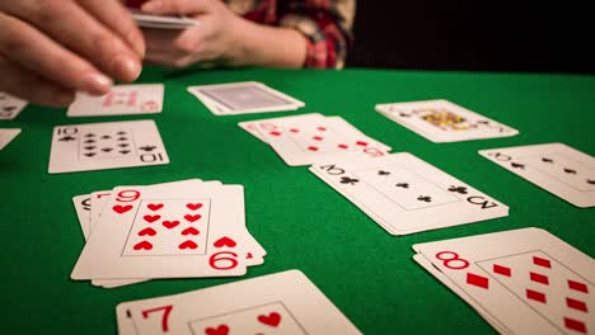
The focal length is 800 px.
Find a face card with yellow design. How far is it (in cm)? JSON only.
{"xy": [444, 121], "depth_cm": 48.7}
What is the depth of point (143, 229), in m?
0.353
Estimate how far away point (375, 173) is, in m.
0.409
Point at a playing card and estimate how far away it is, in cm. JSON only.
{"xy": [407, 193], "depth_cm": 38.9}
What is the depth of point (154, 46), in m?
0.547
